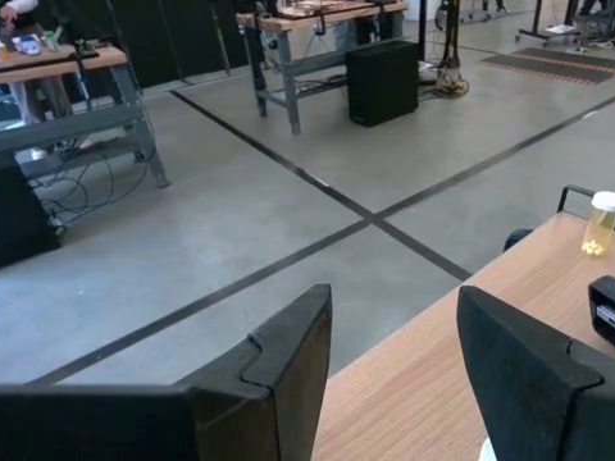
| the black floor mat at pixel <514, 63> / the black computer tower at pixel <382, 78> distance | 220.1 centimetres |
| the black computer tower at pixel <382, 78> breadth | 57.1 centimetres |
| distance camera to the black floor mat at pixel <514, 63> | 455.9 centimetres |
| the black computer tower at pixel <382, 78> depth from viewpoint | 313.8 centimetres |
